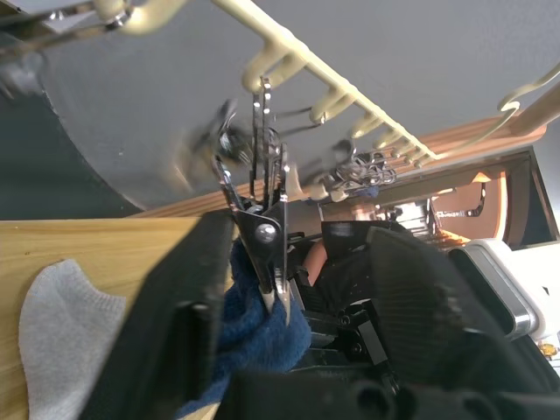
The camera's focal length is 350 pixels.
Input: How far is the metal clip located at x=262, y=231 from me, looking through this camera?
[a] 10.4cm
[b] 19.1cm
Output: a
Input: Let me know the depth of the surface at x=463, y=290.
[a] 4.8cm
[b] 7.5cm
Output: b
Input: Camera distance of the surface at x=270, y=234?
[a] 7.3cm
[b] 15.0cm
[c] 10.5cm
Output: c
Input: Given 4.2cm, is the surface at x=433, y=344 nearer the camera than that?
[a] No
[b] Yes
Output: a
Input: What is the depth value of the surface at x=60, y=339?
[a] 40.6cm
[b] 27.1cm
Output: b
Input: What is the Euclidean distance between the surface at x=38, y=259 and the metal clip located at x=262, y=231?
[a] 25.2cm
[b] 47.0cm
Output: a
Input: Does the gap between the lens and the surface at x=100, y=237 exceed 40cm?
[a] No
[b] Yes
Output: a
